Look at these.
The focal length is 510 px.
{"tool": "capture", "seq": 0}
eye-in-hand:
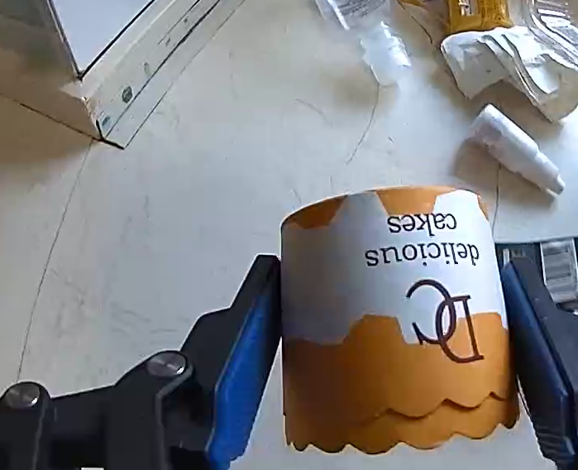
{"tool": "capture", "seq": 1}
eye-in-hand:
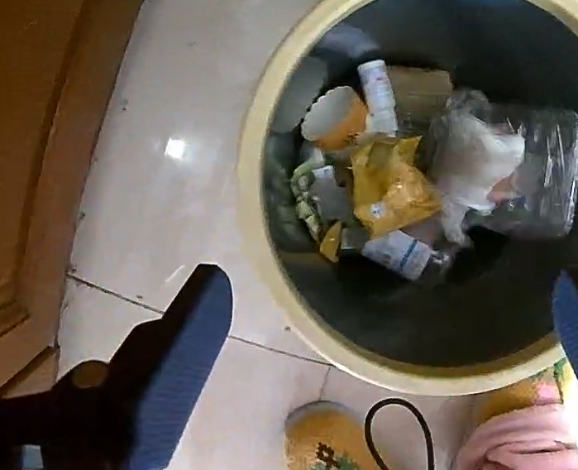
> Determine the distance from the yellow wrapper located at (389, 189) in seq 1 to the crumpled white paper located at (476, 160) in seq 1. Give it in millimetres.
62 millimeters
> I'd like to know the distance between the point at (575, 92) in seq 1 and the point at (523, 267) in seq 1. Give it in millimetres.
127 millimeters
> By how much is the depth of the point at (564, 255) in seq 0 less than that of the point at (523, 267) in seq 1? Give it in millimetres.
100 millimeters
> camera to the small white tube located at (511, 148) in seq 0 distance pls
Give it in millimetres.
296 millimeters
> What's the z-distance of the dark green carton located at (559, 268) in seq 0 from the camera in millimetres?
229 millimeters
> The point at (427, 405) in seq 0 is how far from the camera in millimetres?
84 millimeters
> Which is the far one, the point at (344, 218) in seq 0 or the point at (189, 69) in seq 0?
the point at (189, 69) in seq 0
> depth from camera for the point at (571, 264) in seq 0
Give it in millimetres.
226 millimeters
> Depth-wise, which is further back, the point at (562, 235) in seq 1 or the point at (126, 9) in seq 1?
the point at (126, 9) in seq 1
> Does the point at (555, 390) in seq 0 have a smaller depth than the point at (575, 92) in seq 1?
yes
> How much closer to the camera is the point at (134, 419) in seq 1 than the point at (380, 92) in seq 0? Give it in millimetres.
252 millimeters
